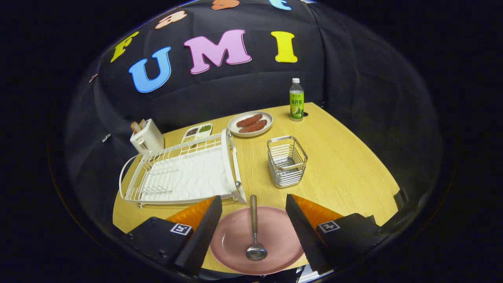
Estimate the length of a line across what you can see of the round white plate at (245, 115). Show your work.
Physical span ≈ 19.0 cm
Edges: (228, 127), (272, 120)
Apparent span = √((272 - 228)² + (127 - 120)²) = 45 px
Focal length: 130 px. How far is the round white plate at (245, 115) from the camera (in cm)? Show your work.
Distance from the camera = focal length · physical span / apparent span = 130 · 19.0 / 45 = 54.9 cm
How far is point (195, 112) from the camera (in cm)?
67.5
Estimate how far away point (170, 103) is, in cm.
59.8
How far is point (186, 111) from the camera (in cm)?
66.1
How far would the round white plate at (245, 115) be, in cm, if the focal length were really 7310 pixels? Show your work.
Distance from the camera = focal length · physical span / apparent span = 7310 · 19.0 / 45 = 3086.4 cm
